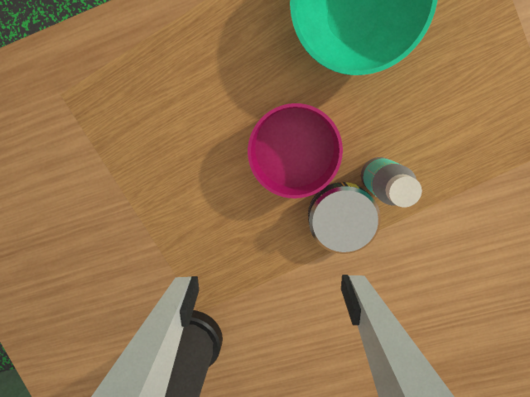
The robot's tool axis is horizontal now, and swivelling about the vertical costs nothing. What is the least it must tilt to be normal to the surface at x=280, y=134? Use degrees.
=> Roughly 90°
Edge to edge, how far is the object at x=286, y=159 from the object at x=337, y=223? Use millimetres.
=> Roughly 9 millimeters
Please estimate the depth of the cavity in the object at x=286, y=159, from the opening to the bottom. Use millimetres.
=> Roughly 43 millimeters
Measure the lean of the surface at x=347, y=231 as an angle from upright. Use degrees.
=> Roughly 90°
